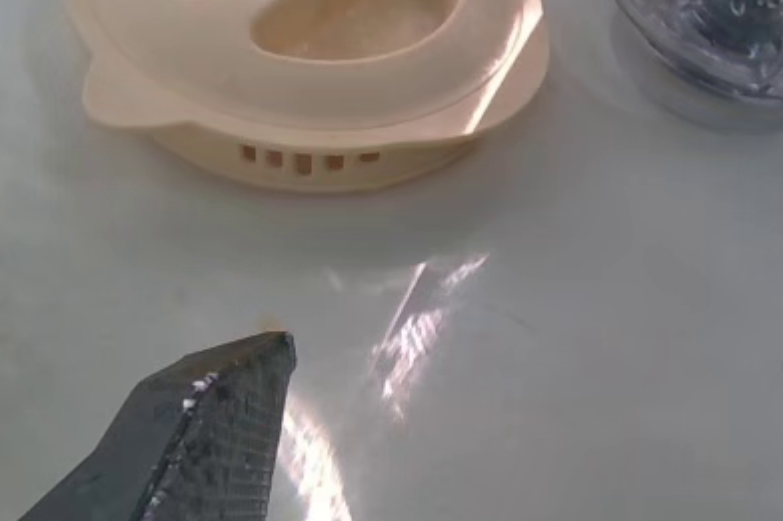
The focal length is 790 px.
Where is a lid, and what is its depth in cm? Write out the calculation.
Location: (306, 14)
Endpoints: (72, 16), (540, 16)
Size in pixels = 540 − 72 = 468 px
Actual size ≈ 12.8 cm
Depth = focal length × actual size / size in pixels = 790 × 12.8 / 468 = 21.6 cm
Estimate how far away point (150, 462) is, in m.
0.065
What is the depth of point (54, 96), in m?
0.214
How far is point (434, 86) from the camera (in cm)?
21.1
